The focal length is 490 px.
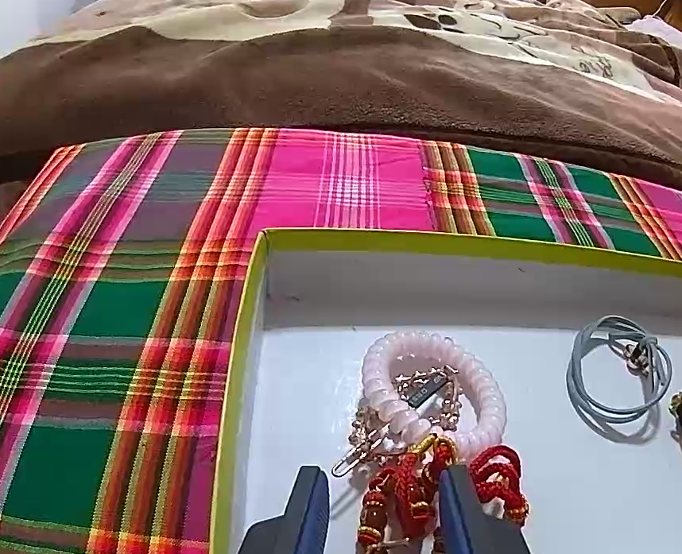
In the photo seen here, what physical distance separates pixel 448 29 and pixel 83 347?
91.0 cm

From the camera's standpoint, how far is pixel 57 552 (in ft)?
0.375

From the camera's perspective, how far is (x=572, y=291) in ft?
0.656

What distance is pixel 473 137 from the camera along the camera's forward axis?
59.3cm

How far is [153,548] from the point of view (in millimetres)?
121

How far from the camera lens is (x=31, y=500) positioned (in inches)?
4.96

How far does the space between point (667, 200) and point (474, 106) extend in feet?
1.119

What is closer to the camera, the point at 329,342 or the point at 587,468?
the point at 587,468

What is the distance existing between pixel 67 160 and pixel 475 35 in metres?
0.780

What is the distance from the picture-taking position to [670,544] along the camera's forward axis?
121 millimetres

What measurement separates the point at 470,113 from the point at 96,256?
51.7 cm

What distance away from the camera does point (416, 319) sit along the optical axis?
0.195 metres

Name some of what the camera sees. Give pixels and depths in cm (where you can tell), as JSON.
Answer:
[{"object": "brown blanket", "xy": [352, 77], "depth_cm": 60.8}, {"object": "red cord bracelet", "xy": [401, 503]}, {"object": "plaid cloth", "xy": [76, 435], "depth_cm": 14.7}, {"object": "pink spiral bracelet", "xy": [474, 385]}]

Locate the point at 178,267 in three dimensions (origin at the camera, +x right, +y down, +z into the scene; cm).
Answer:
(-7.4, -0.6, 21.5)

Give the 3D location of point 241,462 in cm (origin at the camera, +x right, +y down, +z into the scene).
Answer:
(-2.9, 5.2, 13.0)

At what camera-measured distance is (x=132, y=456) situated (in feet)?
0.470

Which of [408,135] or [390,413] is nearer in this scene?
[390,413]

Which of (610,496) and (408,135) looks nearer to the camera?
(610,496)
